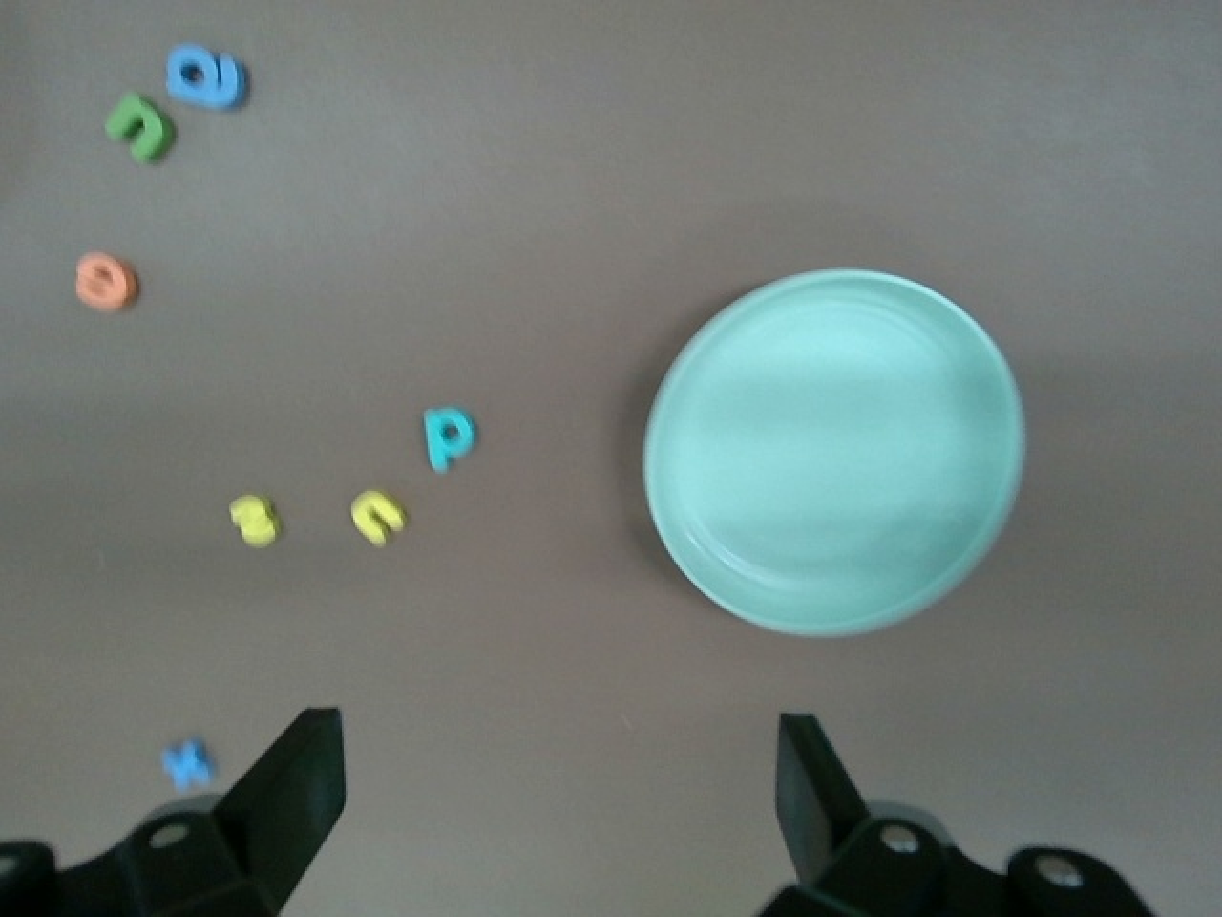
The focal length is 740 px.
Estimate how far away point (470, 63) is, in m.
0.36
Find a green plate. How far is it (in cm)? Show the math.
Pixel: (833, 438)
Edge pixels: (699, 586), (967, 318)
Size in the image = √((967 − 699)² + (586 − 318)²) = 379 px
Physical size ≈ 19.6 cm
Distance = focal length × physical size / size in the image = 740 × 19.6 / 379 = 38.3 cm
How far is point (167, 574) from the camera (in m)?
0.43
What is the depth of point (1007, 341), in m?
0.40
